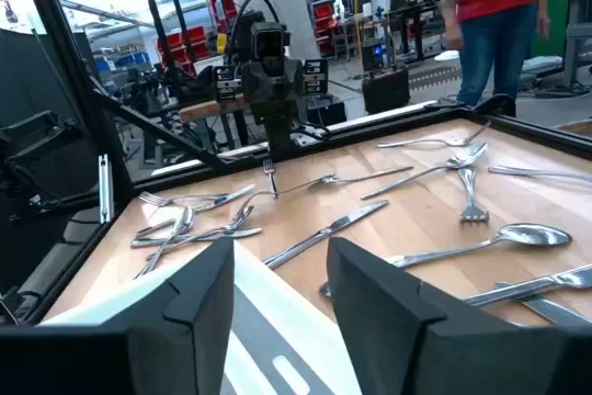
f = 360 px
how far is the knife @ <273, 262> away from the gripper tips ~30.0 cm
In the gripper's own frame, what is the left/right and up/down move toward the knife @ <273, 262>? 1.8 cm to the right and 15.5 cm down
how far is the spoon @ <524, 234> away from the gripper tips ~34.7 cm
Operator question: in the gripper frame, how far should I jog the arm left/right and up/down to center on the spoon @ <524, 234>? 25.6 cm to the right and 9.8 cm down
